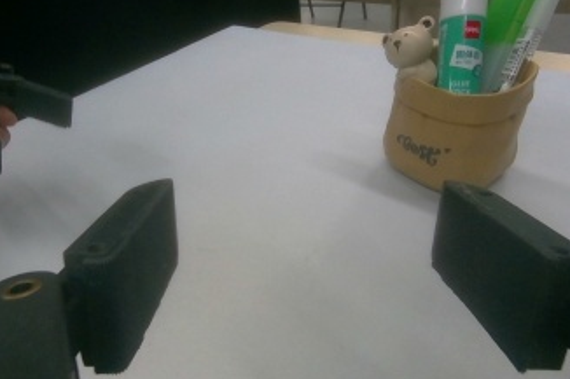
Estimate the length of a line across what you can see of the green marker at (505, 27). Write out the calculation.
True size ≈ 1.9 cm
Edge pixels: (487, 20), (518, 33)
Size in the image = √((518 - 487)² + (33 - 20)²) = 34 px
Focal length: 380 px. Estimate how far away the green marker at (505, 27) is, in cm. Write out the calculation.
Distance = focal length · true size / size in the image = 380 · 1.9 / 34 = 21.2 cm
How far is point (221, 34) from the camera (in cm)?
62.1
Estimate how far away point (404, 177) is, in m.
0.279
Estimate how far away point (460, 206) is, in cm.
8.8
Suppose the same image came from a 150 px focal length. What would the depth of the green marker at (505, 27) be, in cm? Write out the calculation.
Distance = focal length · true size / size in the image = 150 · 1.9 / 34 = 8.4 cm
